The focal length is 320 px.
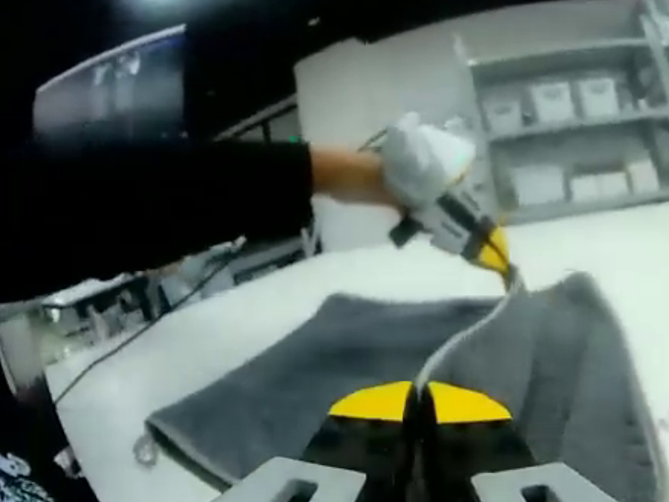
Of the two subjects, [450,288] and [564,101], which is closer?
[450,288]

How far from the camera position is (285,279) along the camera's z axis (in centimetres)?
98.3

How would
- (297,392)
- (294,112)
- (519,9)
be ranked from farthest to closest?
(294,112), (519,9), (297,392)

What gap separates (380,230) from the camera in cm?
297.4

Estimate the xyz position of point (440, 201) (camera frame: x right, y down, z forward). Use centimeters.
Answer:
(10.5, -5.0, 31.2)

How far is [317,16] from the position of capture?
2.319 meters

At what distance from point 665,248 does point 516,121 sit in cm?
191.5

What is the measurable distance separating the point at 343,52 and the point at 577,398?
130.50 inches

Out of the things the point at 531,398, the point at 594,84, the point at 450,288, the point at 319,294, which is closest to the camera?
the point at 531,398

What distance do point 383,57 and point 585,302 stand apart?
10.278 feet

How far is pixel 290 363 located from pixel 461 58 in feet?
7.290

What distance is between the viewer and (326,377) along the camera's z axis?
11.83 inches

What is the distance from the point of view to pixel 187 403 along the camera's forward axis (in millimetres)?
283

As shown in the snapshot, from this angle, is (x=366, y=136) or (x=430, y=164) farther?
(x=366, y=136)

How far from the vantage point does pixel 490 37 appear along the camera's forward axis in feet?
7.125

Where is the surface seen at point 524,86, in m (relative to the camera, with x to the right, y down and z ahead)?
(1.491, -1.374, 2.090)

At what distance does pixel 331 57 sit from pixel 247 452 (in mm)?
3334

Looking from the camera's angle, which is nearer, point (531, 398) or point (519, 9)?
point (531, 398)

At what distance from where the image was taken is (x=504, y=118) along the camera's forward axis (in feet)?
6.279

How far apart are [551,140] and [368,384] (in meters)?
2.707

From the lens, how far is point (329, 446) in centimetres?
7.4

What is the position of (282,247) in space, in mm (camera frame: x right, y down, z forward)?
(-477, -31, 2948)

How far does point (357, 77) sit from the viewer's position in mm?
2765
